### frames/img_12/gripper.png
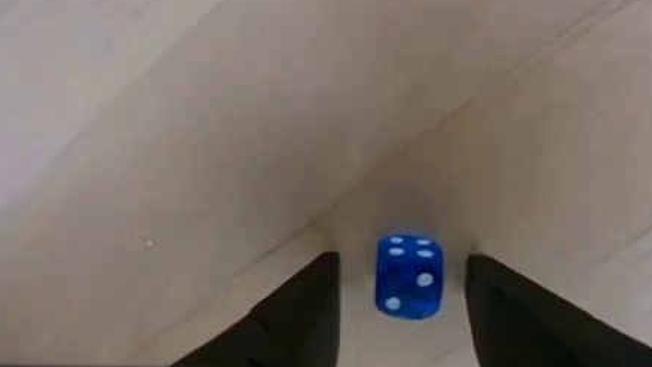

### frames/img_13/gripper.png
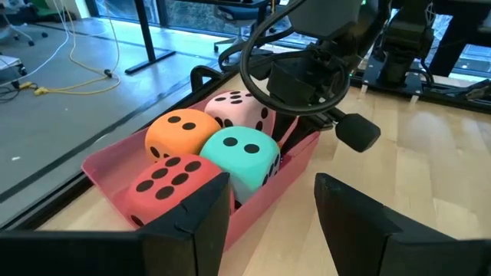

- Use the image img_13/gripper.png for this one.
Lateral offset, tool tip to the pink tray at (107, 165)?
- Probably 194 mm left.
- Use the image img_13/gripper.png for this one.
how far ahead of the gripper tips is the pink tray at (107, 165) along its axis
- The pink tray at (107, 165) is 195 mm ahead.
